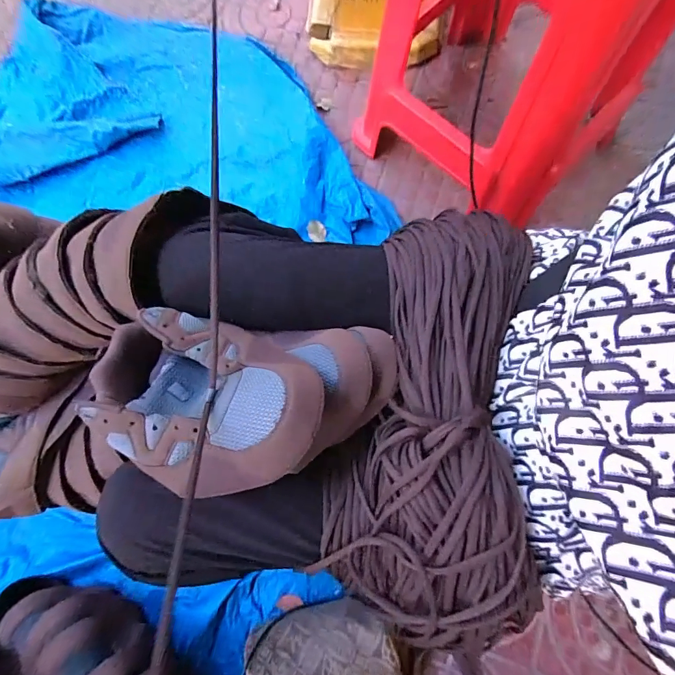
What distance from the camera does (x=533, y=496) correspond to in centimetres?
28.5

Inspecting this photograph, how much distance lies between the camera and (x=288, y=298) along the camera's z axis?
0.386m

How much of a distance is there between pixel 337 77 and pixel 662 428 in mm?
941

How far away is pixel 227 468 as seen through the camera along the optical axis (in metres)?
0.289

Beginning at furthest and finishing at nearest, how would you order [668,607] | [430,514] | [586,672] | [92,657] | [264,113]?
[264,113]
[586,672]
[92,657]
[430,514]
[668,607]

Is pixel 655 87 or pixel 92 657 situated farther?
pixel 655 87

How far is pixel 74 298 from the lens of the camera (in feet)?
1.234

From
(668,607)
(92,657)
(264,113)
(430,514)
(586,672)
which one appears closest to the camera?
(668,607)

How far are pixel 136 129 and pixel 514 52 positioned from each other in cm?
83.6

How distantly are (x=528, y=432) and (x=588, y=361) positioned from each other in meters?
0.104

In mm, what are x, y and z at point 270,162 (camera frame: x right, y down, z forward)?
(-137, -358, 802)

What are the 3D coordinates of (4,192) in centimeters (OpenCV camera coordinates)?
(-69.7, -30.3, 81.9)

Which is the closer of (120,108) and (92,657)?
(92,657)

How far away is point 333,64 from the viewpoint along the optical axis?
869mm

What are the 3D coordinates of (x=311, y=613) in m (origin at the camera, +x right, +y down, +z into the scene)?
(-0.039, 0.421, 0.597)

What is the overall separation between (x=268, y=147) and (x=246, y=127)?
66mm

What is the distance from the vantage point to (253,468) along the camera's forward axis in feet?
0.933

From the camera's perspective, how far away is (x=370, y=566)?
31.6 centimetres

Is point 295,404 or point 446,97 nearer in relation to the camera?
point 295,404

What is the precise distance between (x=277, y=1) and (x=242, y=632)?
4.349 feet

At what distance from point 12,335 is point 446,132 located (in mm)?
660

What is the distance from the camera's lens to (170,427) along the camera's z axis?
0.293 meters

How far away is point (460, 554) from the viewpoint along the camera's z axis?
0.271 meters
